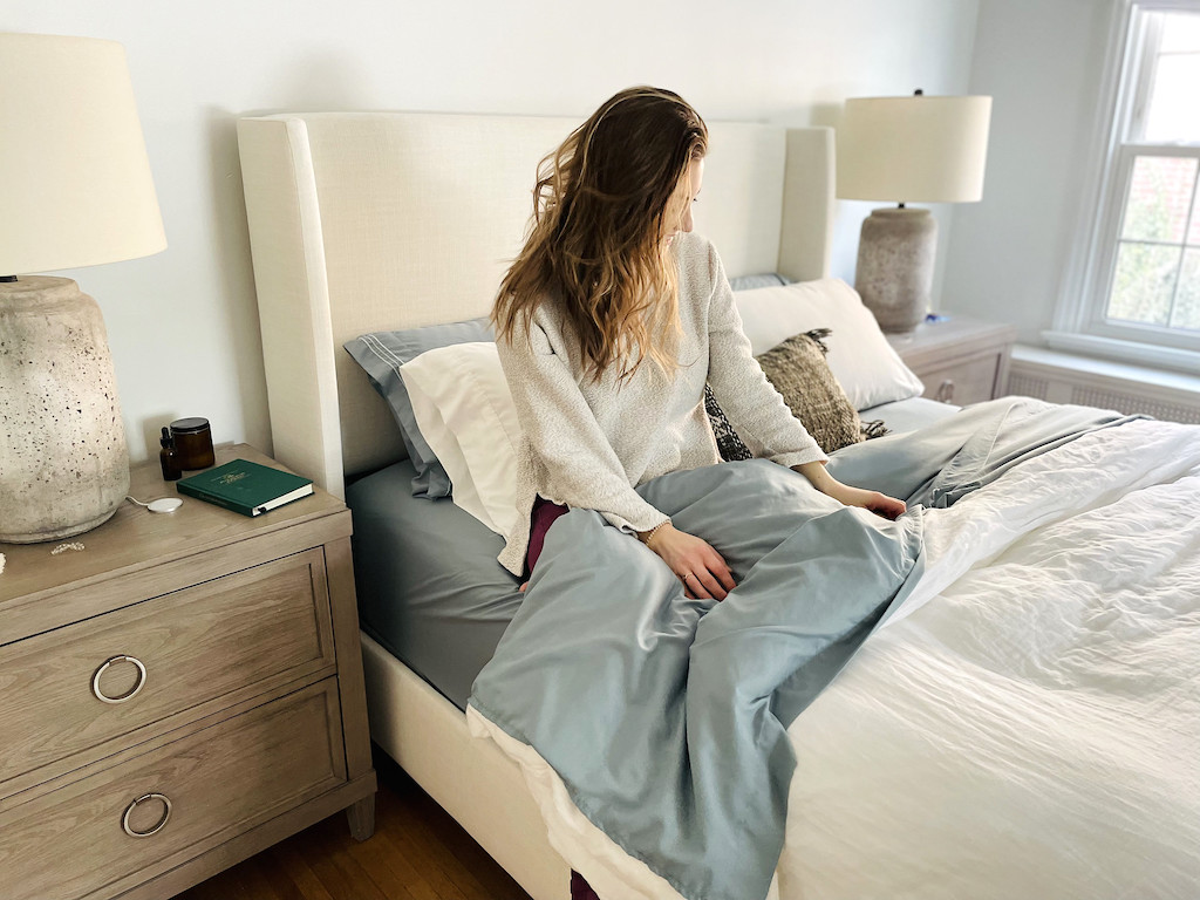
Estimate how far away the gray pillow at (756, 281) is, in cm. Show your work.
Opposite edges: (730, 286), (789, 279)
Actual span ≈ 16.4 cm
Span in pixels = sqrt((789 - 730)^2 + (286 - 279)^2) = 59 px
Focal length ≈ 930 px
Depth = focal length * actual span / span in pixels = 930 * 16.4 / 59 = 258.5 cm
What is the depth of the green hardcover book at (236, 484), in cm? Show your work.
Opposite edges: (176, 483), (312, 493)
Actual span ≈ 21.9 cm
Span in pixels = sqrt((312 - 176)^2 + (493 - 483)^2) = 136 px
Depth = focal length * actual span / span in pixels = 930 * 21.9 / 136 = 149.8 cm
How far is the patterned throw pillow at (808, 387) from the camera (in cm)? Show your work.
Opposite edges: (705, 388), (888, 430)
Actual span ≈ 40.7 cm
Span in pixels = sqrt((888 - 705)^2 + (430 - 388)^2) = 188 px
Depth = focal length * actual span / span in pixels = 930 * 40.7 / 188 = 201.3 cm
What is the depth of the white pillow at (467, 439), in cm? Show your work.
Opposite edges: (444, 346), (503, 537)
Actual span ≈ 35.8 cm
Span in pixels = sqrt((503 - 444)^2 + (537 - 346)^2) = 200 px
Depth = focal length * actual span / span in pixels = 930 * 35.8 / 200 = 166.5 cm
